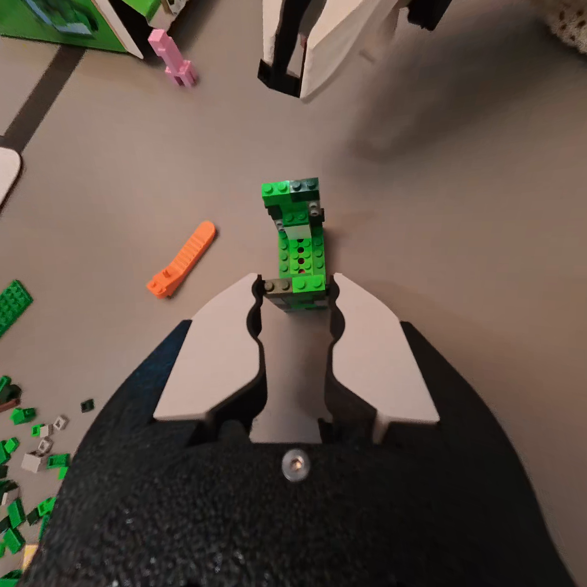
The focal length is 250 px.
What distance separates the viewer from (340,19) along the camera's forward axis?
4.16 inches

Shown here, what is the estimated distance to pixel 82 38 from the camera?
11.30 inches

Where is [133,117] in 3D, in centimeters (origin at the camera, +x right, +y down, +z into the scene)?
(-16.9, -18.5, 25.9)

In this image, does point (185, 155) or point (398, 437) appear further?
point (185, 155)

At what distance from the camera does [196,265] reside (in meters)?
0.204

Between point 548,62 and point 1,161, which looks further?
point 1,161

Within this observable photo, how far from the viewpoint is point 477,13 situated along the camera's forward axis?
0.206 metres

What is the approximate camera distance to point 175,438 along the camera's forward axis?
0.057 metres

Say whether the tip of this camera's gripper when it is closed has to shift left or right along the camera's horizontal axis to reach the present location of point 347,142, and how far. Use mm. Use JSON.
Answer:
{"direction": "right", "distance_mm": 43}

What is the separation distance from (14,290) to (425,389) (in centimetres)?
33.8

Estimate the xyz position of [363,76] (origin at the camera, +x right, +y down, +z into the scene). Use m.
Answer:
(0.061, -0.189, 0.214)

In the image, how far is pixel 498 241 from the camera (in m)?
0.163

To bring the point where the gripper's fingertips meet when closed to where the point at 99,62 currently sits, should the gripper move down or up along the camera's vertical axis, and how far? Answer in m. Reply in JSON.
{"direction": "up", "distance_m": 0.264}

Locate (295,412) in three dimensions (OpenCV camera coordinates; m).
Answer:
(0.001, 0.079, 0.163)

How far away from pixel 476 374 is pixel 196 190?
0.835 ft

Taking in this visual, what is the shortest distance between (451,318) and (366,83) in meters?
0.207

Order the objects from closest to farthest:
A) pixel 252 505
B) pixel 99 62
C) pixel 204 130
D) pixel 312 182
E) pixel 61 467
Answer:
pixel 252 505
pixel 312 182
pixel 61 467
pixel 204 130
pixel 99 62

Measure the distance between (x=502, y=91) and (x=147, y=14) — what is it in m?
0.320

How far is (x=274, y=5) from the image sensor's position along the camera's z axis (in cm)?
11.9

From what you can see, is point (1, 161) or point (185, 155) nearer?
point (185, 155)

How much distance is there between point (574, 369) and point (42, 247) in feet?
1.405

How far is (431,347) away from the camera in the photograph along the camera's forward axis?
0.082 metres

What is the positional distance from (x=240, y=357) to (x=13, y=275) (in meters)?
0.307

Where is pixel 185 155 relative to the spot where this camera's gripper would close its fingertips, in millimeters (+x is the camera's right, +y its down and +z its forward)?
(-103, -122, 90)

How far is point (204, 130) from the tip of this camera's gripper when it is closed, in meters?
0.194

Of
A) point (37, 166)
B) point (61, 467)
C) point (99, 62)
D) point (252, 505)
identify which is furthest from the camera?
point (99, 62)

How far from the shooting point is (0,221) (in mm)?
262
